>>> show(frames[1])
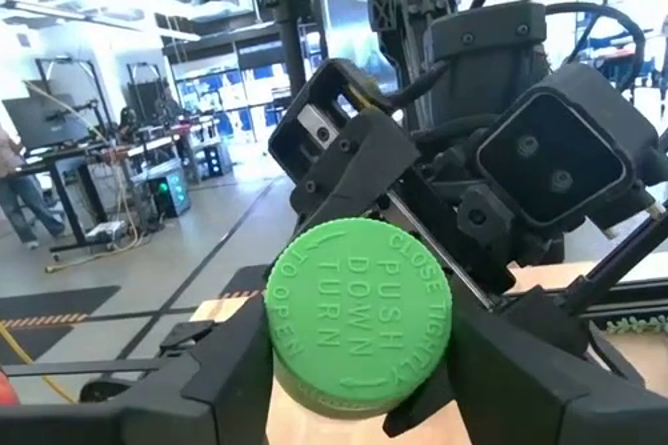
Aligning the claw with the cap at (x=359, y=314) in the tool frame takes 1 mm left and 5 mm up.
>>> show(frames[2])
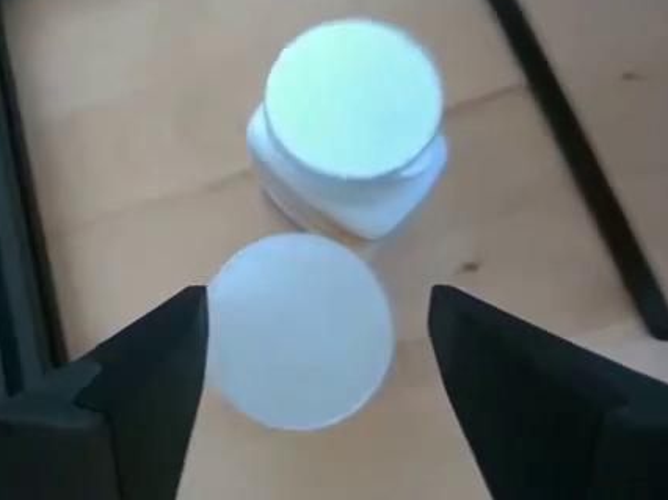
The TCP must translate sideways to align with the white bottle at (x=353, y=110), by 7 mm right.
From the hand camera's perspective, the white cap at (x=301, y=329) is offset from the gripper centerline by 7 mm down.
